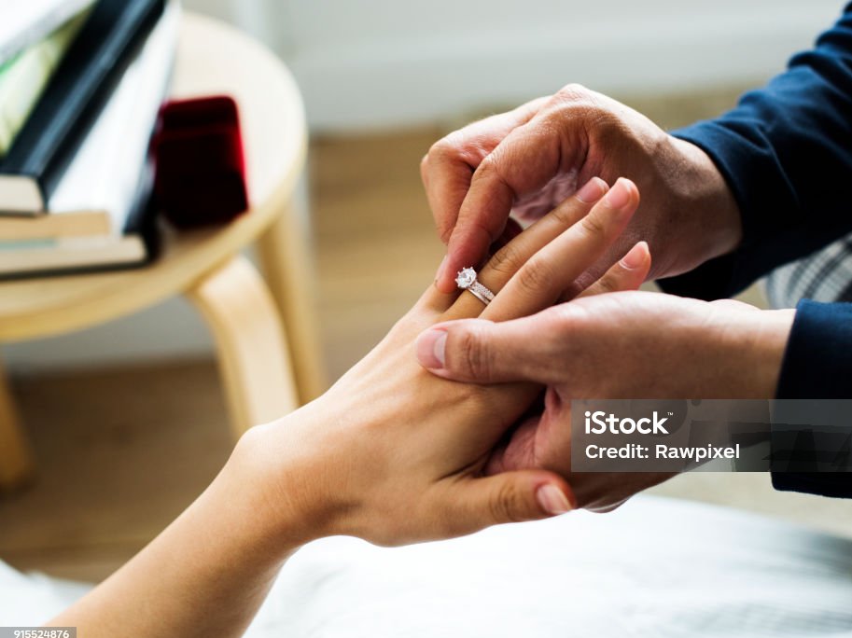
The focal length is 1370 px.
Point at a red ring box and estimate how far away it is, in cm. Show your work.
Position in the image: (200, 162)
Edges: (199, 97), (202, 227)
Size in pixels = √((202 - 199)² + (227 - 97)²) = 130 px
True size ≈ 5.8 cm
Distance = focal length · true size / size in pixels = 1370 · 5.8 / 130 = 61.1 cm
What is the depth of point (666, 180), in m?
0.55
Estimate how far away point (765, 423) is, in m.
0.47
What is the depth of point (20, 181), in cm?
57.7
